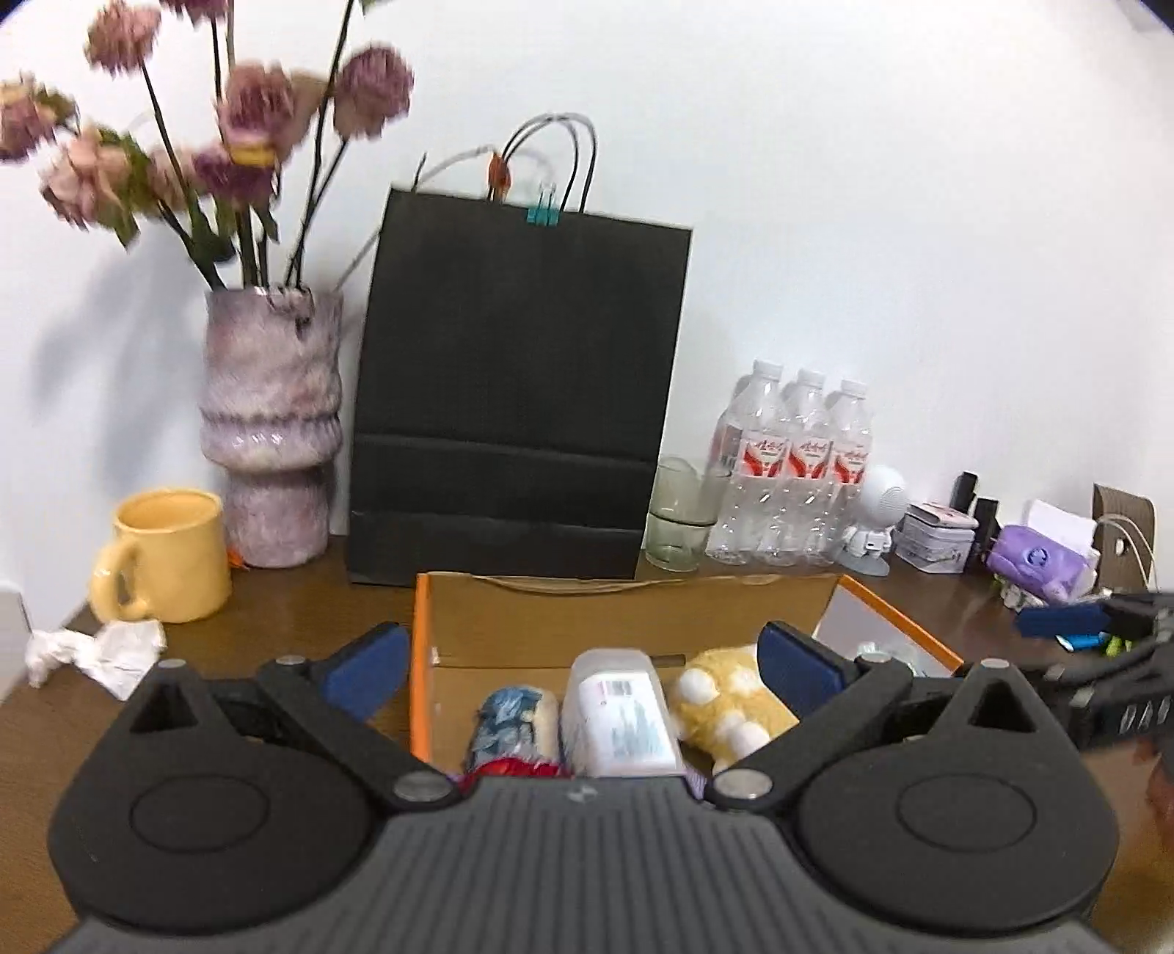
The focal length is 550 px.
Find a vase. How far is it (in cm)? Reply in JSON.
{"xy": [271, 398], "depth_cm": 37.4}
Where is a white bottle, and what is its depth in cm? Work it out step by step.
Position in the image: (752, 439)
Edges: (719, 560), (772, 364)
Size in pixels = √((772 - 719)² + (560 - 364)²) = 203 px
Physical size ≈ 22.5 cm
Depth = focal length × physical size / size in pixels = 550 × 22.5 / 203 = 61.0 cm
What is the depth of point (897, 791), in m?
0.052
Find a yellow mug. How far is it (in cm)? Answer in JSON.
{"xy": [169, 555], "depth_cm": 30.5}
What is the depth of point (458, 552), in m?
0.455
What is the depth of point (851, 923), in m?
0.035
